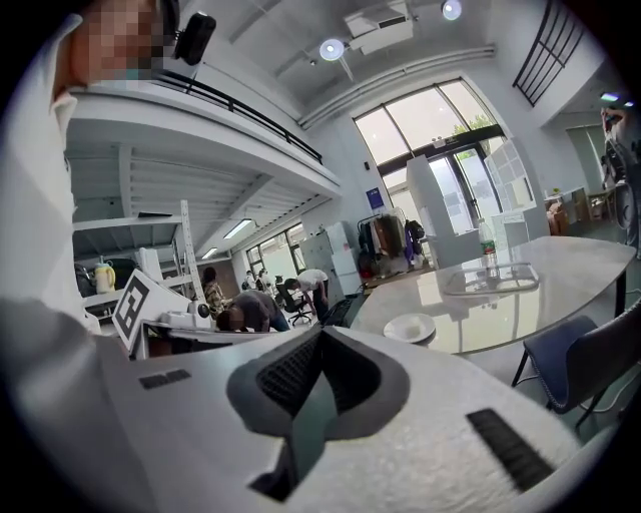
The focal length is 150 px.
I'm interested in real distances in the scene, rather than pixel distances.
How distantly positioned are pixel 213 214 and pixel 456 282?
3882mm

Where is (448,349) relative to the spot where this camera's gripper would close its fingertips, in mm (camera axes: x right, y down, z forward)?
(298, 173, 143)

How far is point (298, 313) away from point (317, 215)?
2549 mm

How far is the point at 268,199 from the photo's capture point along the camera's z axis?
129.50 inches

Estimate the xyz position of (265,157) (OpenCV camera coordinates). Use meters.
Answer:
(-0.707, -1.182, 1.670)

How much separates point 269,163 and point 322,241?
7.096 ft

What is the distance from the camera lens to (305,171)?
2457mm

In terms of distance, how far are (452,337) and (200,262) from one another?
6.041 meters

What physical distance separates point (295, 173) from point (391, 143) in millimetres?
2839

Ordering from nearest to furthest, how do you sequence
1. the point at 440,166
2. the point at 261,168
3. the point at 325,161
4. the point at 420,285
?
the point at 420,285, the point at 261,168, the point at 440,166, the point at 325,161

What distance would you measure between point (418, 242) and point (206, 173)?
12.652 feet

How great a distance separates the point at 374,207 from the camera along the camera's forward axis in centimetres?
331.7

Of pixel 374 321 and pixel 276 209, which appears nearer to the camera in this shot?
pixel 374 321

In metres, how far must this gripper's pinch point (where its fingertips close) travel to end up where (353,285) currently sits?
3.279

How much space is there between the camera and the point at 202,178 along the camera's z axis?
1.768m

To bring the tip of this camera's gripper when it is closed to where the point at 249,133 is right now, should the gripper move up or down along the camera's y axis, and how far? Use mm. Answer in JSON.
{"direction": "up", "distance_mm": 1464}

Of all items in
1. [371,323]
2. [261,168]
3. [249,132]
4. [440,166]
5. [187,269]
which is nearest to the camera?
[371,323]

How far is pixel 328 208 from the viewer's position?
3885 millimetres

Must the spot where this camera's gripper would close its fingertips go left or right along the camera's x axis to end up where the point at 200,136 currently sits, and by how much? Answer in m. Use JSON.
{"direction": "left", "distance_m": 1.094}

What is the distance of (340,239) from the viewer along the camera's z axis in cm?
332.9

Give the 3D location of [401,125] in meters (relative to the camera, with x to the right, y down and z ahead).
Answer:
(2.053, -3.247, 2.967)

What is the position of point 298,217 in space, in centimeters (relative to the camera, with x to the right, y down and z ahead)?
(-69.6, -101.3, 450.8)

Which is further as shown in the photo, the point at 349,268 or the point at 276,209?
the point at 276,209

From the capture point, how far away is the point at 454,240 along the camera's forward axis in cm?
153.6

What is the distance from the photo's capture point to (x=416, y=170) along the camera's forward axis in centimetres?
168.9

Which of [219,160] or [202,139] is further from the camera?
[219,160]

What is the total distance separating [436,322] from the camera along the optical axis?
36.5 centimetres
